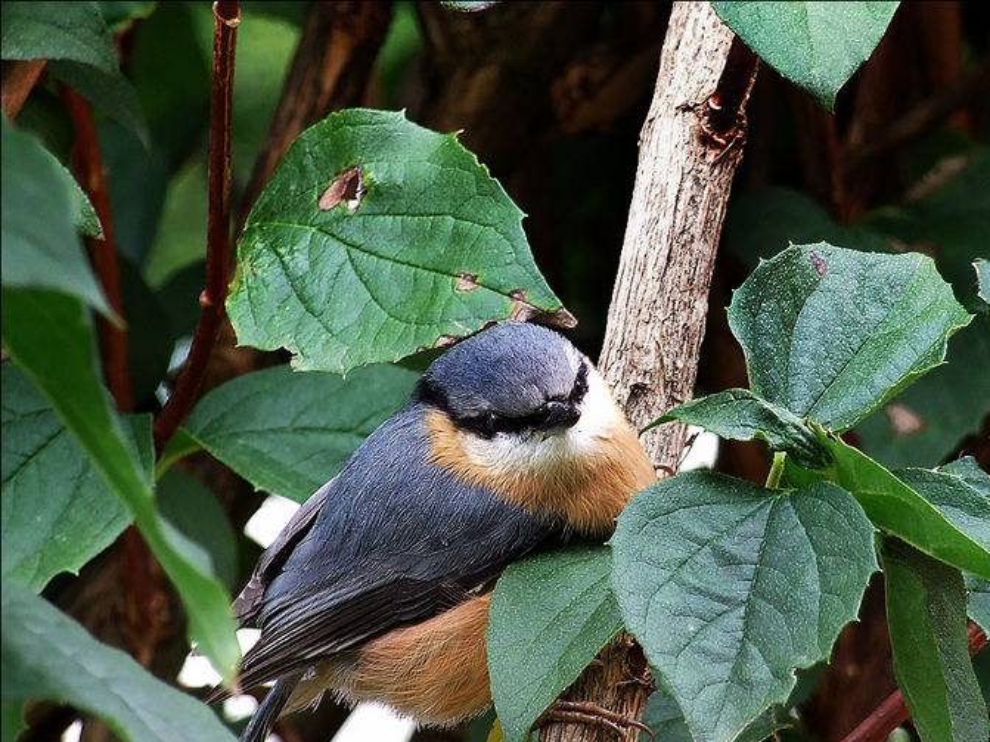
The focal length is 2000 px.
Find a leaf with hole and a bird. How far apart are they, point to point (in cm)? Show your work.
Leaf with hole: at (379, 247), depth ~ 40.5 cm
Bird: at (437, 530), depth ~ 47.8 cm
Gap across the image ~ 6.1 cm
Depth gap = 47.8 - 40.5 = 7.3 cm
Total distance = sqrt(gap across the image**2 + depth gap**2) = sqrt(6.1**2 + 7.3**2) = 9.5 cm
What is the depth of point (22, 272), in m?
0.277
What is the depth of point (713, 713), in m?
0.328
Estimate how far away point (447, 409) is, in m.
0.498
